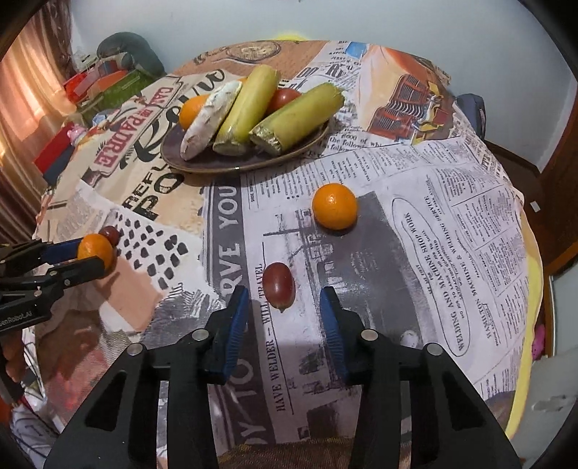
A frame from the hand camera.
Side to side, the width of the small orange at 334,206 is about 3 cm.
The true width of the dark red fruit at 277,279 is 2 cm.
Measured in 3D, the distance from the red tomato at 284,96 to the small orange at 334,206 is 15 cm.
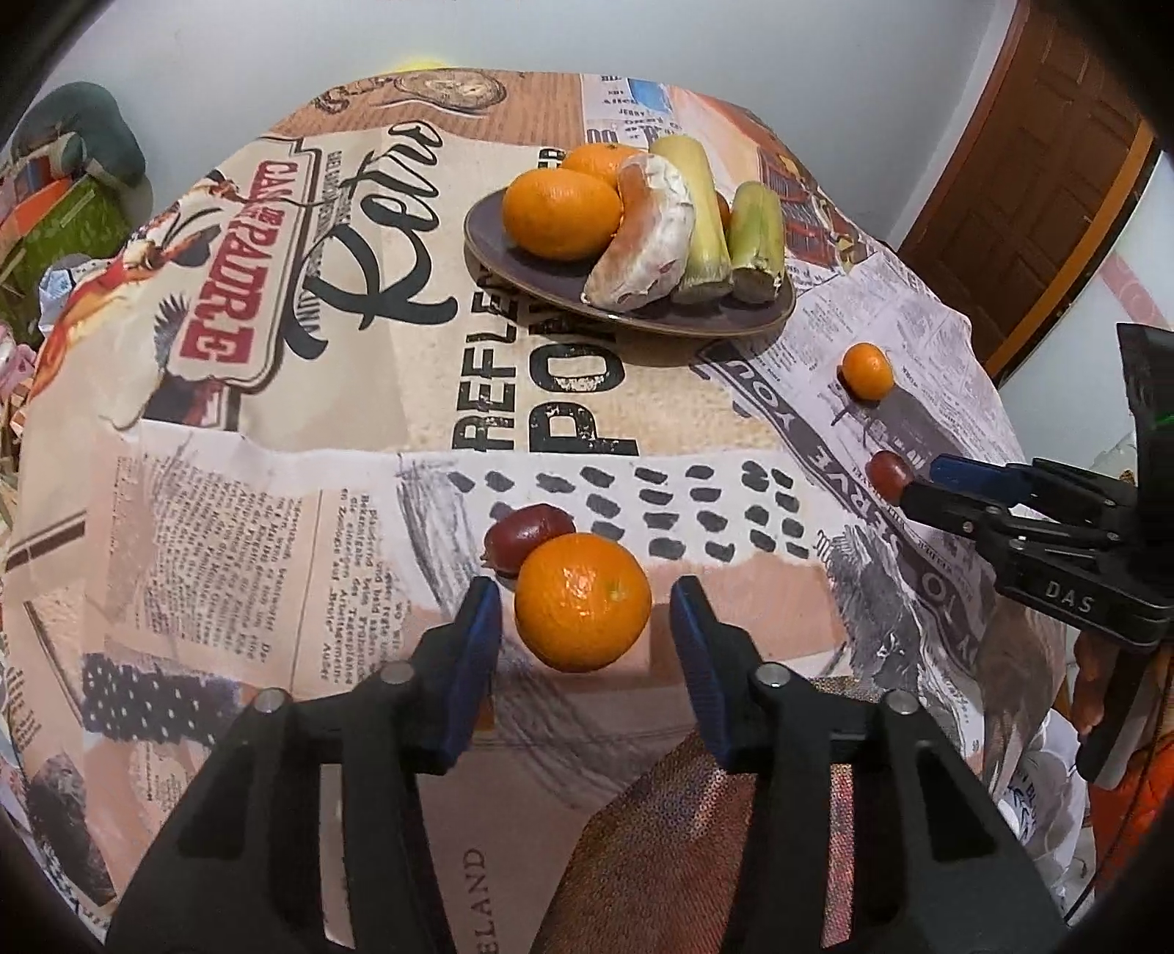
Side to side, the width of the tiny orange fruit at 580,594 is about 4 cm.
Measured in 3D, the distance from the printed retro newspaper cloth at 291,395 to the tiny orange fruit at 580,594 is 15 cm.
